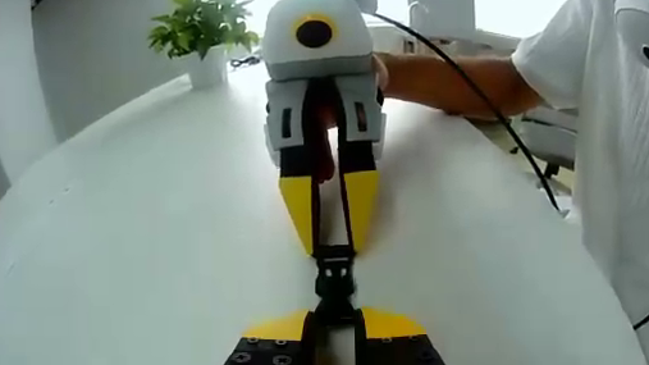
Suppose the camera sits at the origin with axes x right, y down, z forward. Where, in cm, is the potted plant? (-36.3, -48.4, 65.2)
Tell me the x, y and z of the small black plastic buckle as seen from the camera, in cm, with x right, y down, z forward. (0.5, 5.4, 13.8)
